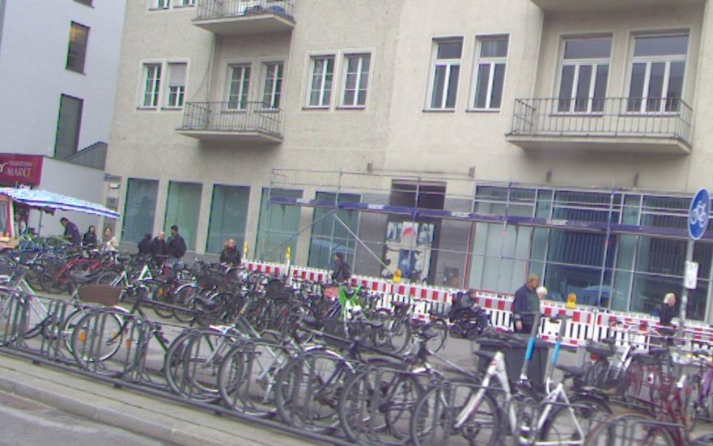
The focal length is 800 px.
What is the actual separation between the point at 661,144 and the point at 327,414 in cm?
1432

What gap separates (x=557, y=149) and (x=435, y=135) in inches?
170

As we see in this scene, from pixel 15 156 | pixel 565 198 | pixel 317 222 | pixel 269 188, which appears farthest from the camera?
pixel 15 156

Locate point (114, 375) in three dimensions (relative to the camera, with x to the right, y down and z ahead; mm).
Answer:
(-2409, 1514, 8601)

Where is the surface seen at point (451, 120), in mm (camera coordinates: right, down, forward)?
(2955, -3017, 24587)

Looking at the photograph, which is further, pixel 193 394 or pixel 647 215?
pixel 647 215

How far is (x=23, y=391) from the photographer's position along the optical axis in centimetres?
786

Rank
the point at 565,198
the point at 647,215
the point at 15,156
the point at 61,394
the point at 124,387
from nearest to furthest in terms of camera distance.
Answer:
the point at 61,394
the point at 124,387
the point at 647,215
the point at 565,198
the point at 15,156

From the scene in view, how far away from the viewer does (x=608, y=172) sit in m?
20.9

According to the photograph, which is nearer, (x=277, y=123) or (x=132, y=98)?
(x=277, y=123)

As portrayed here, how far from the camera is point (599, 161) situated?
832 inches

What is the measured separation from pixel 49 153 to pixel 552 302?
3132 cm

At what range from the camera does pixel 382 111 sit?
2642 cm

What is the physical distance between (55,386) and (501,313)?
16297 mm

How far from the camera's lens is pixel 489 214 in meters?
22.1

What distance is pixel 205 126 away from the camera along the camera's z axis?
105 ft

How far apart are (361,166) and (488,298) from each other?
7468mm

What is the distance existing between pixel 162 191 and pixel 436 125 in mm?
13117

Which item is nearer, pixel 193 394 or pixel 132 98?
pixel 193 394

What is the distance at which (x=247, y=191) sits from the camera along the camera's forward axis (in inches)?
1215

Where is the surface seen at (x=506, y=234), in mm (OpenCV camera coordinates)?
(4102, 282, 21558)

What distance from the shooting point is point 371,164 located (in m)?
26.3

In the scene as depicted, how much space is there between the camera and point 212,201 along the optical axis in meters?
31.4
